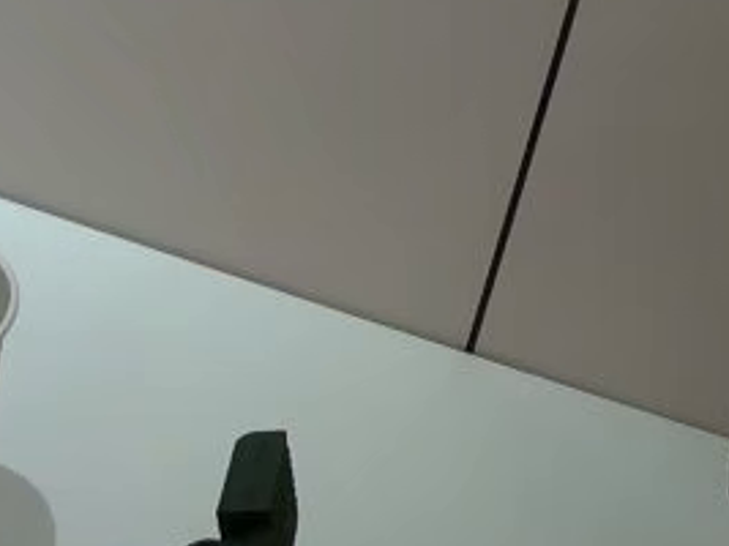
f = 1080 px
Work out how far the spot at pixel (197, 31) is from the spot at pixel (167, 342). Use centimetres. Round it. 14
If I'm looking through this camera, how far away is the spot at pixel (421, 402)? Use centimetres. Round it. 49
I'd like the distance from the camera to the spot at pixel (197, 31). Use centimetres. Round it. 49
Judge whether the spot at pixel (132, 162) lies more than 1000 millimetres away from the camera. no
